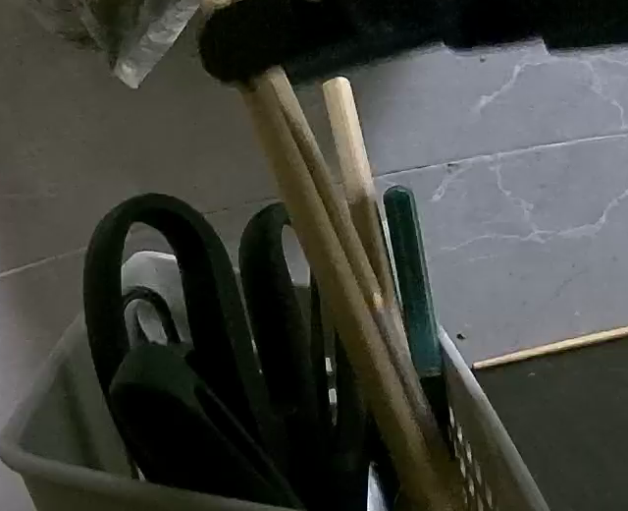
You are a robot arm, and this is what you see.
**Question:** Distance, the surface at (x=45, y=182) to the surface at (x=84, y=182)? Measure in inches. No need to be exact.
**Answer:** roughly 1 in

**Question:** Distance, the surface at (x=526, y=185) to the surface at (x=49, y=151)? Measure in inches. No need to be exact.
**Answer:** roughly 12 in

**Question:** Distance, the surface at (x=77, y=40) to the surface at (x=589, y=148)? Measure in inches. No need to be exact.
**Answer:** roughly 13 in

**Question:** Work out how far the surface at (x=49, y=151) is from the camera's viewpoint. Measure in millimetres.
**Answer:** I'd say 417 mm.

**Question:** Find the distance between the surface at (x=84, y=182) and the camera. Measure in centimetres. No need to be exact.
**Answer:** 42 cm from the camera.

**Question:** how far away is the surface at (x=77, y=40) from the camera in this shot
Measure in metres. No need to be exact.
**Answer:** That's 0.32 m.

